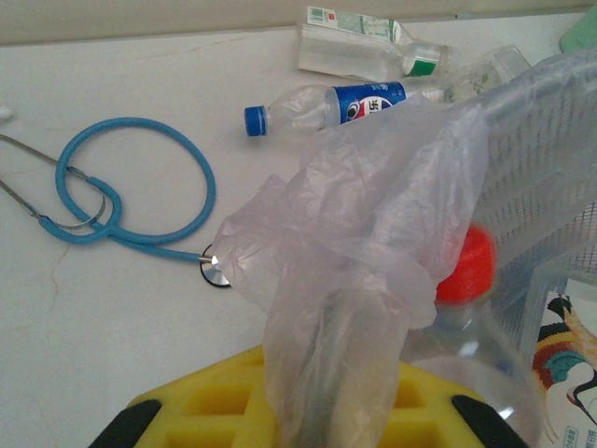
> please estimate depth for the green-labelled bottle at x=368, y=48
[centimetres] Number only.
42.8
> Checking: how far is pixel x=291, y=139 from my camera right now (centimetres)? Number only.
41.8
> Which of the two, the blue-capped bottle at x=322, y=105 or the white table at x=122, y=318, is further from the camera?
blue-capped bottle
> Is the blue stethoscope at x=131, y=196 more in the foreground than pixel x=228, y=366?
No
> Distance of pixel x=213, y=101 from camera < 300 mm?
No
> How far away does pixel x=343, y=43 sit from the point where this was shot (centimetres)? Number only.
42.3
